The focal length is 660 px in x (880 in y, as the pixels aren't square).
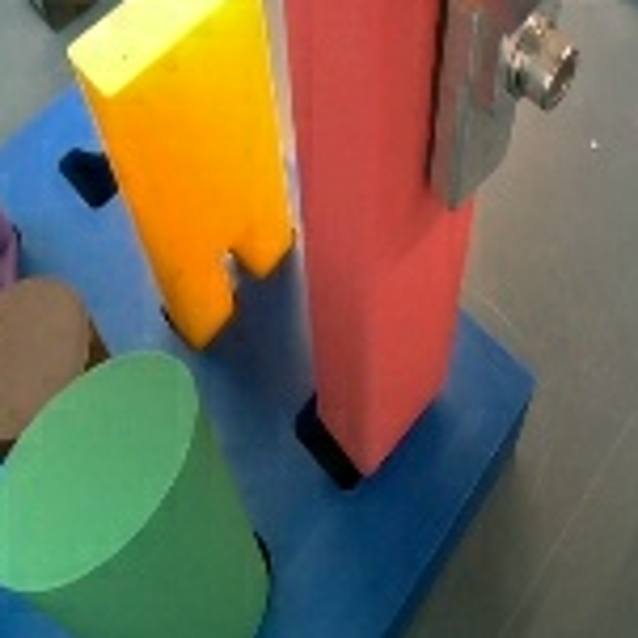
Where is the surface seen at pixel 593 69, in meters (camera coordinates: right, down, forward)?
(0.158, -0.107, 0.361)

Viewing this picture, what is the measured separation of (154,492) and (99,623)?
0.090ft

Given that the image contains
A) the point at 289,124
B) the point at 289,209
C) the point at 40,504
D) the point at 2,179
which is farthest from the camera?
the point at 289,124

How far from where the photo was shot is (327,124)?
13.3 centimetres

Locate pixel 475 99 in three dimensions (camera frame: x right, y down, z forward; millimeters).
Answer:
(29, -31, 120)

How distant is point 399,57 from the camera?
0.373ft

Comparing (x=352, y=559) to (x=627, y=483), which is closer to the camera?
(x=352, y=559)

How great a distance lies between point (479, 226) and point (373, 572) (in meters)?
0.157

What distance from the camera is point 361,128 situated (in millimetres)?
125

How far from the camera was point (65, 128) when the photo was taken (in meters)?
0.305

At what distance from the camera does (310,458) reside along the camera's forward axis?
0.771ft

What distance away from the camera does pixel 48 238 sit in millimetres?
281

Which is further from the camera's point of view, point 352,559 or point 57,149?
point 57,149

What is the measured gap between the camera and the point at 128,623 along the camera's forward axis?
5.67 inches

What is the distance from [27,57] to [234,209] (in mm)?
238

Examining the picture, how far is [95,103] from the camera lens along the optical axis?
0.588 ft

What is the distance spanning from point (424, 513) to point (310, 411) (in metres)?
0.053

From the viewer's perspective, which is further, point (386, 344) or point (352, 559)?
point (352, 559)

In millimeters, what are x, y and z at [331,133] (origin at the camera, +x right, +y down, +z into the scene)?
(3, -28, 133)

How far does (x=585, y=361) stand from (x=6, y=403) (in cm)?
23.0

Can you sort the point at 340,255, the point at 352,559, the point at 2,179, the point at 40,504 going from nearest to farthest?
the point at 40,504
the point at 340,255
the point at 352,559
the point at 2,179

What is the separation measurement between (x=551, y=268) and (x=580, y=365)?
0.040 m

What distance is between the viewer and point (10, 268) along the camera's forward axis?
10.58 inches
